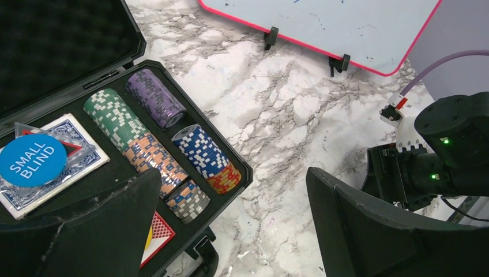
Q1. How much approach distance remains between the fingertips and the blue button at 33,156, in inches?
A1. about 2.2 inches

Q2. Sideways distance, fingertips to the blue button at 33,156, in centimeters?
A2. left by 18.7 centimeters

